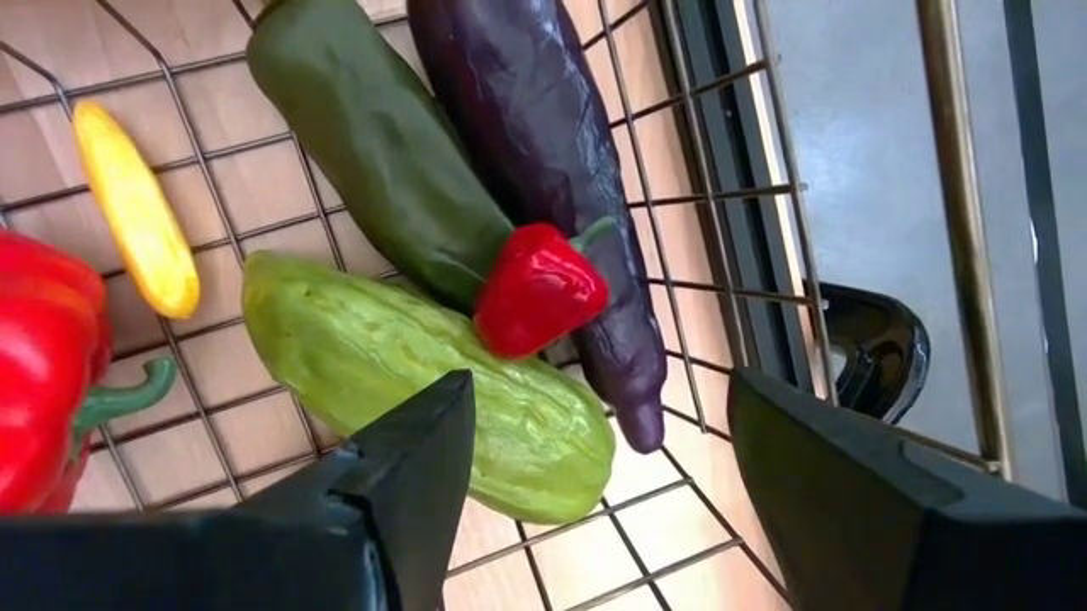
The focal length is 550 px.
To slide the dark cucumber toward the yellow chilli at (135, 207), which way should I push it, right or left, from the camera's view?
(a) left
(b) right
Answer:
a
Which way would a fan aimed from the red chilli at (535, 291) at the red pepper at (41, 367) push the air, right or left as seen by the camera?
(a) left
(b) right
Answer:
a
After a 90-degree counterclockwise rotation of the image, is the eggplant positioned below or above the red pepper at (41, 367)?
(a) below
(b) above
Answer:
b
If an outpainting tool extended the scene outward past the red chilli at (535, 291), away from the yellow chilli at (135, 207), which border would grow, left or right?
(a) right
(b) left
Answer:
a
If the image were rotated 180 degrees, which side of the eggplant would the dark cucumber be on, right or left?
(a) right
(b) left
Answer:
a
